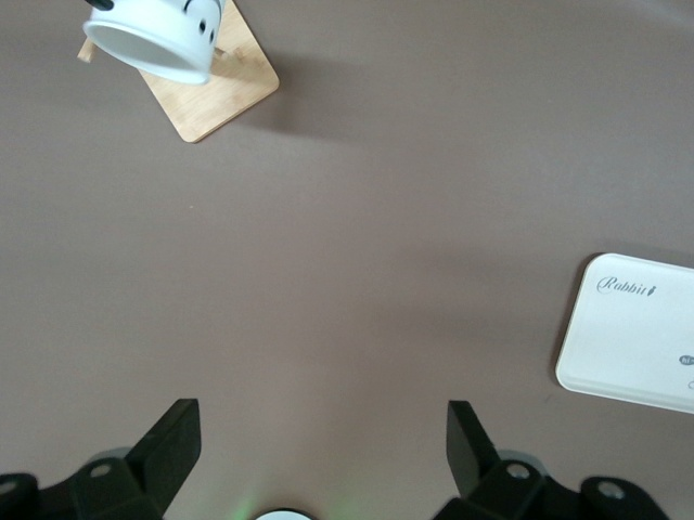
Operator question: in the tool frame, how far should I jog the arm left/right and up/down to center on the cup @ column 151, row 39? 13.8 cm to the left, 21.6 cm up
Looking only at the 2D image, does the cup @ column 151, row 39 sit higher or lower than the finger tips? higher
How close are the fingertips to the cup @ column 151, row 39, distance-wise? approximately 30.4 cm
